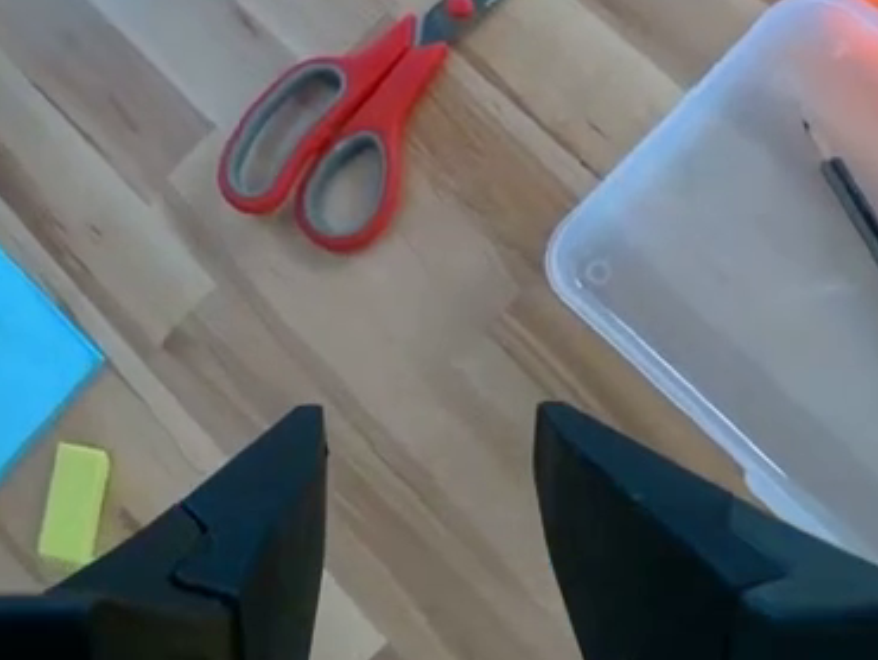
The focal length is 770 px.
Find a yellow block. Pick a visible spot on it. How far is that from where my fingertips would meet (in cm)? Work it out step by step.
Where the fingertips would meet: pixel (445, 436), depth ~ 10.9 cm
Yellow block: pixel (81, 466), depth ~ 30.5 cm
Ahead = object depth - fingertip depth = 30.5 - 10.9 = 19.6 cm
Right of the fingertips ~ -12.6 cm
Down from the fingertips ~ 4.5 cm
Straight-line distance = sqrt(ahead**2 + right**2 + down**2) = sqrt(19.6**2 + (-12.6)**2 + 4.5**2) = 23.7 cm
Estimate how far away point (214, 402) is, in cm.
30.3
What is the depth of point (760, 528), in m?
0.070
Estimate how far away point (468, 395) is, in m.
0.287
